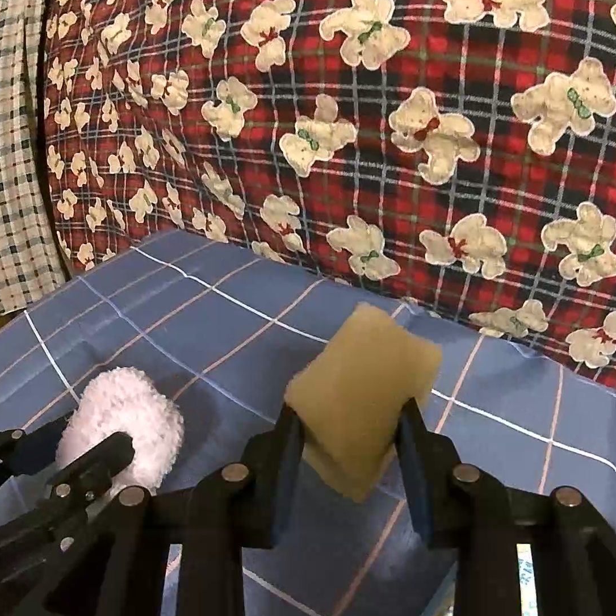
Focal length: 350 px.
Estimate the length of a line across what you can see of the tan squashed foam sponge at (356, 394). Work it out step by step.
True size ≈ 6.3 cm
Edges: (312, 466), (400, 326)
Size in the image = √((400 − 312)² + (466 − 326)²) = 165 px
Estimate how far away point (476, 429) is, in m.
0.237
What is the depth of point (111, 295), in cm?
32.8
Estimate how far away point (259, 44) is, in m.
0.235
